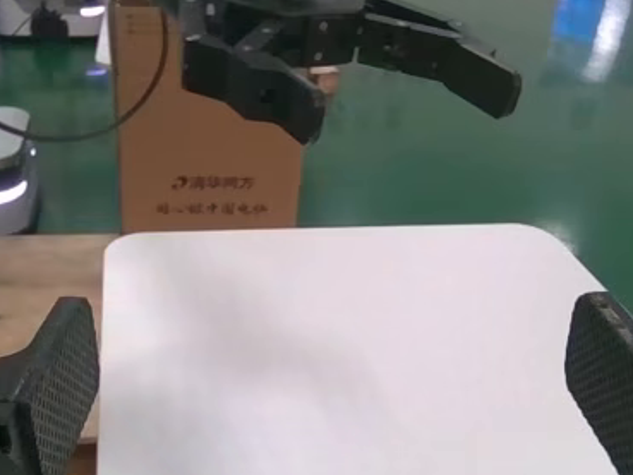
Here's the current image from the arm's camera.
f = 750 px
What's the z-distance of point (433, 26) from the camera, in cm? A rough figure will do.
37 centimetres
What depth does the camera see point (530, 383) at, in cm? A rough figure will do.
73 centimetres
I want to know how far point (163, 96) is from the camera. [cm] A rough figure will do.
154 centimetres
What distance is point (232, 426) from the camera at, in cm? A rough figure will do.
66 centimetres
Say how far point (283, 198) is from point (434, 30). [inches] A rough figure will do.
54 inches
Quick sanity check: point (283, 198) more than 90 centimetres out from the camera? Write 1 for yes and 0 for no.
1
